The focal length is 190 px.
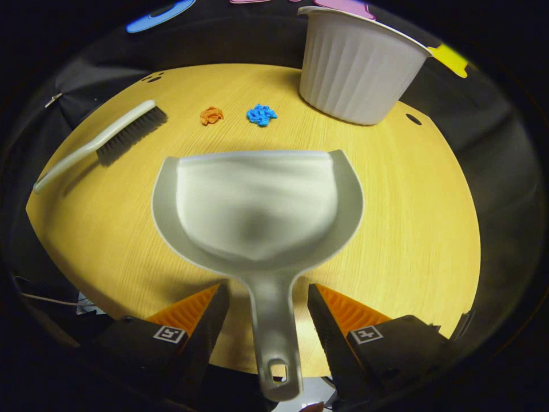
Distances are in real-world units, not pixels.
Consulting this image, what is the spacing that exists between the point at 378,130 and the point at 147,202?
14.80 inches

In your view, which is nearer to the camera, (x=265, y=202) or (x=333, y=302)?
(x=333, y=302)

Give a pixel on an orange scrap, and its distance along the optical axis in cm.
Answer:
[211,115], 22.9 cm

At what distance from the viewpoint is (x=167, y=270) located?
0.473ft

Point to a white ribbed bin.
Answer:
(359, 68)

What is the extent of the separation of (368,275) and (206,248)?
16.5 cm

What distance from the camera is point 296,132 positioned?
239mm

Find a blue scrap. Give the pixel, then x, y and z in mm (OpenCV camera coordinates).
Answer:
(261,114), at (-17, -148, 232)

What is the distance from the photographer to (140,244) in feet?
0.497

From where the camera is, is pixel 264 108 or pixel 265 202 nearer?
pixel 265 202

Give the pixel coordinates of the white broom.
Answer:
(102, 143)

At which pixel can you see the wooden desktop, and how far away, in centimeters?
(417, 217), 19.4 centimeters

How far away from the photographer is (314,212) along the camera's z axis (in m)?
0.182

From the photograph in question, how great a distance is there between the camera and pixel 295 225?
6.93 inches

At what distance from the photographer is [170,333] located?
6.0cm

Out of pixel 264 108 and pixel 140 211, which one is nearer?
pixel 140 211

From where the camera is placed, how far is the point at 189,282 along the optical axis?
0.142m

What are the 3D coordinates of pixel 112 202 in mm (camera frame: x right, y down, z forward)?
(-209, -7, 167)

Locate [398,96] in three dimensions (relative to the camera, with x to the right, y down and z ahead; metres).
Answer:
(0.196, -0.196, 0.185)

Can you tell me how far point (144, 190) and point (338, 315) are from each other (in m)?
0.239

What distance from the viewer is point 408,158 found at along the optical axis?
244 mm

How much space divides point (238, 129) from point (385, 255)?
259mm

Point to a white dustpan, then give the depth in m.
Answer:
(257, 200), 0.183 m
